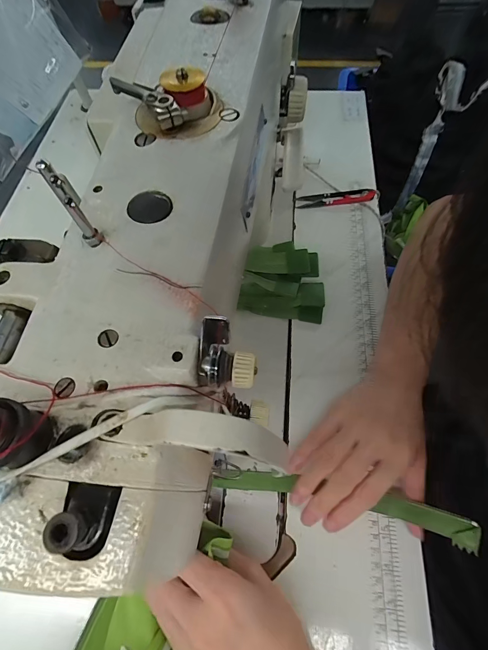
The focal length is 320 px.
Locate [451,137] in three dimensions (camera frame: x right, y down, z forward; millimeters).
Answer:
(381, -345, 593)

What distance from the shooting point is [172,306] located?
0.432ft

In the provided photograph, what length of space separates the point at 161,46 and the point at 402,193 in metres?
0.592

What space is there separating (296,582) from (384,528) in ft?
0.283

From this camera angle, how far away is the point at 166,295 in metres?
0.133

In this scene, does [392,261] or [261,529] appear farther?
[392,261]

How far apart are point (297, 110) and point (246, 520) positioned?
0.404 meters

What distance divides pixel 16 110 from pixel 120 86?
0.365m

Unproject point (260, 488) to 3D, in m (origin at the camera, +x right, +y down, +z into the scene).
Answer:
(0.015, 0.147, 0.291)

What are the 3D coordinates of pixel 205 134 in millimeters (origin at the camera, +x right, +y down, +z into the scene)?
(-21, -103, 175)

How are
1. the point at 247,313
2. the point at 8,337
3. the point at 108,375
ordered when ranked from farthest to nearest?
the point at 247,313, the point at 8,337, the point at 108,375

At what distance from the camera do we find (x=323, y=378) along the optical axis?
1.101 feet

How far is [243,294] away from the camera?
1.289ft

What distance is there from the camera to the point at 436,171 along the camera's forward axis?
2.096 feet

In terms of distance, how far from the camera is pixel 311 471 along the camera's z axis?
266mm

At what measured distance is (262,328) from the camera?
0.362 metres

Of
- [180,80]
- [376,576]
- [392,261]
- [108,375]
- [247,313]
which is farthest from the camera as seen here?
[392,261]

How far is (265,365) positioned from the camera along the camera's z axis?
13.47 inches

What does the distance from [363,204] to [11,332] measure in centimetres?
43.3

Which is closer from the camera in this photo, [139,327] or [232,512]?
[139,327]

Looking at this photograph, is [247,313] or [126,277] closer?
[126,277]

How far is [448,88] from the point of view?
0.614m

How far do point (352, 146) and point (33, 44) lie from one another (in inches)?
20.24
